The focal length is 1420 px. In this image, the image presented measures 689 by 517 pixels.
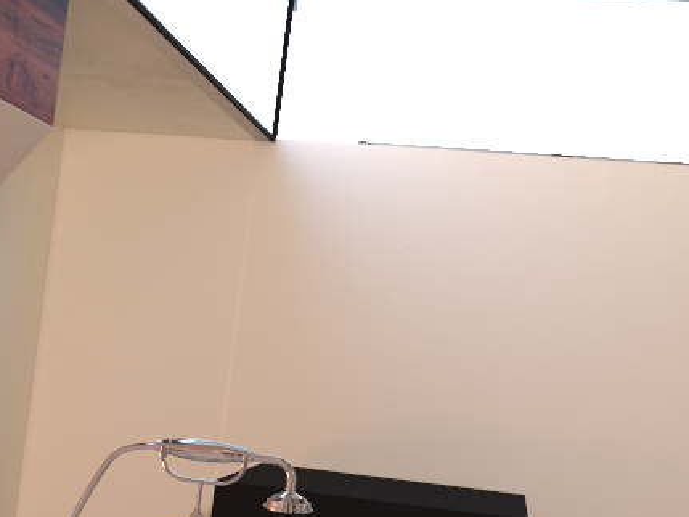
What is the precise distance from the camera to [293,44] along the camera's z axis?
5.29m

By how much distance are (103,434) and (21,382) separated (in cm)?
36

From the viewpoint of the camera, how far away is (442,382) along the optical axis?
5.08 metres

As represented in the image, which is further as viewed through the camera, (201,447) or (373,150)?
(373,150)

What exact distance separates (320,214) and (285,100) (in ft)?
1.47

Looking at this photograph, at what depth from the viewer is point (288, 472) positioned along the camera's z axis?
2.05 m

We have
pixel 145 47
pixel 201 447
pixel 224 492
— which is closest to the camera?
pixel 201 447

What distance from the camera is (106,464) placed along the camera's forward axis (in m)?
2.08

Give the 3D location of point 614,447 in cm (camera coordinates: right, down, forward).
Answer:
(92, 65, 500)

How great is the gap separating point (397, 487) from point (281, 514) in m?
0.57

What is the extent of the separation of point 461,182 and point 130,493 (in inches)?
64.8

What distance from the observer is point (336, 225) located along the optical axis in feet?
17.0

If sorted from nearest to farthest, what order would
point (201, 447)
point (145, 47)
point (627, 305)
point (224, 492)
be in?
point (201, 447) → point (145, 47) → point (224, 492) → point (627, 305)

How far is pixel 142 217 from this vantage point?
525cm

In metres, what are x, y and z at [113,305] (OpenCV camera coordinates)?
(-0.86, 0.17, 5.23)

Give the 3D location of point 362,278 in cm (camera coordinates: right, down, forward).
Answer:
(6, 7, 514)

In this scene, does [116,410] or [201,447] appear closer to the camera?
[201,447]

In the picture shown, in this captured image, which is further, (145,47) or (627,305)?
(627,305)

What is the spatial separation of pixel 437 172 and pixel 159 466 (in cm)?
146

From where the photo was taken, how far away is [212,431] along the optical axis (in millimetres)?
5155

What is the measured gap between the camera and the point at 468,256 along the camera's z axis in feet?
16.8

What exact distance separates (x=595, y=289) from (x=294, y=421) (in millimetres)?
1139

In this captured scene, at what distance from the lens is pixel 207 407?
5.16m
